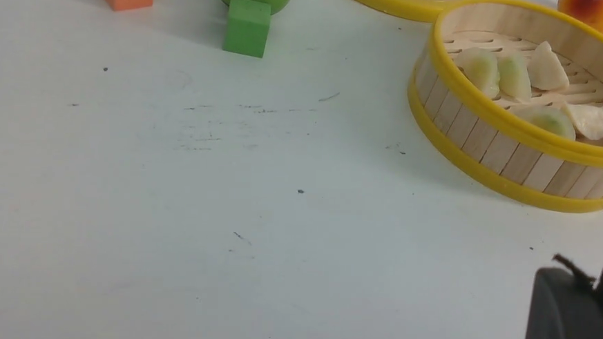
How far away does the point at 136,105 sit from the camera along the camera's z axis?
46.3 cm

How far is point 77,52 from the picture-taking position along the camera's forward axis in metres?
0.488

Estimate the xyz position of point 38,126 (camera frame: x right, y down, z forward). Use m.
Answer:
(-0.173, -0.029, 0.425)

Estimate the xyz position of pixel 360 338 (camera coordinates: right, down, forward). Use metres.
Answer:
(0.036, 0.102, 0.376)

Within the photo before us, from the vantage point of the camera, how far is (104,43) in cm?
50.4

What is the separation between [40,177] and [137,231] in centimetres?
7.0

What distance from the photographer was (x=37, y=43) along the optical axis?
19.08 inches

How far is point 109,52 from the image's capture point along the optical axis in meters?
0.499

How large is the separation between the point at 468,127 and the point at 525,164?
0.166ft

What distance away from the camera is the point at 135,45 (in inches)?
20.17

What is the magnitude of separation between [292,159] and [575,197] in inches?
8.94

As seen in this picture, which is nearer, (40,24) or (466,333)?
(466,333)

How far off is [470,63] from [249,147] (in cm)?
20.8

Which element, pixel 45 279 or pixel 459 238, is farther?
pixel 459 238

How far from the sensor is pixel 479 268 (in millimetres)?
436

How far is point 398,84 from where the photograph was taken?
0.567m

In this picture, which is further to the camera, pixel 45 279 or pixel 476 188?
pixel 476 188

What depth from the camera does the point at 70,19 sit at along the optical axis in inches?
20.30

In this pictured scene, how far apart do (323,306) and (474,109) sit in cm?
18.9

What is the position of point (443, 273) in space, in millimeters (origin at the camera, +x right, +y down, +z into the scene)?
(98, 72, 426)

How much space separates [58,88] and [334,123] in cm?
20.6
